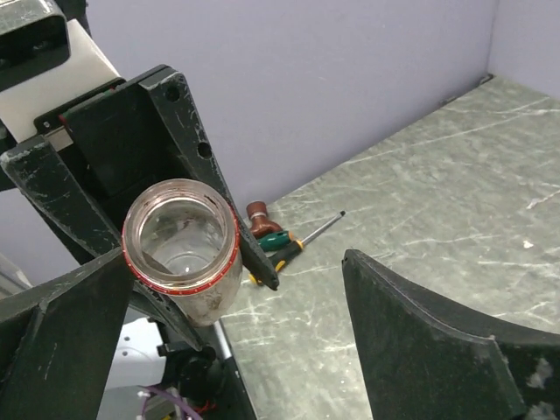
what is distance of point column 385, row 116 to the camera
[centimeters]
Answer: 77.1
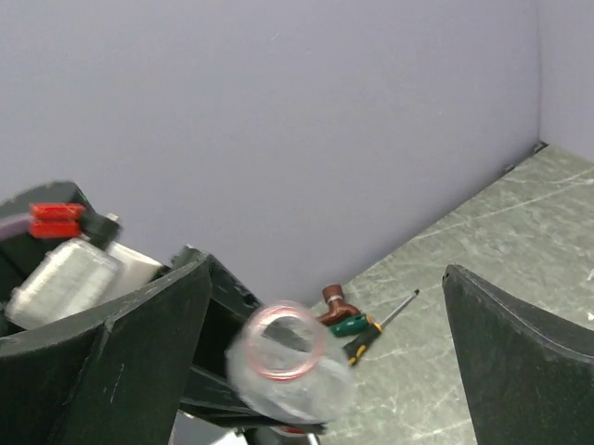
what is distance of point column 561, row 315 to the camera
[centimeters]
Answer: 56.3
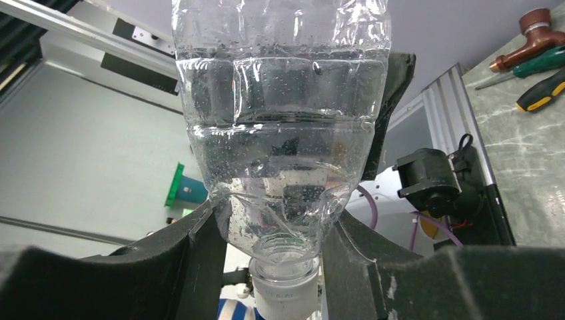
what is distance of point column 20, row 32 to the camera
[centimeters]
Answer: 234.1
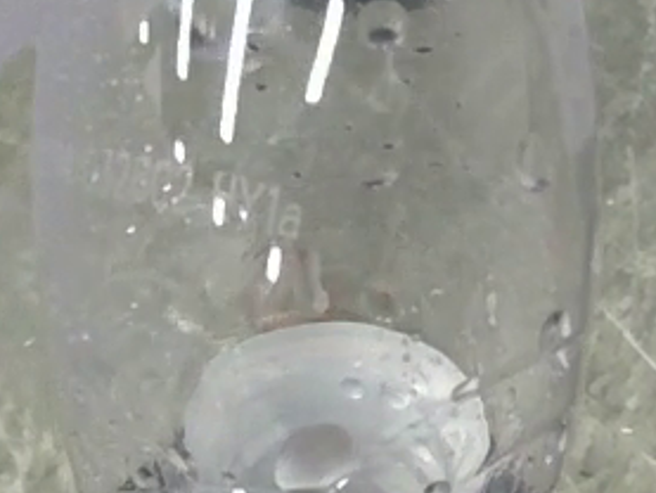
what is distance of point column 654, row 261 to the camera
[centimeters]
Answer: 58.4
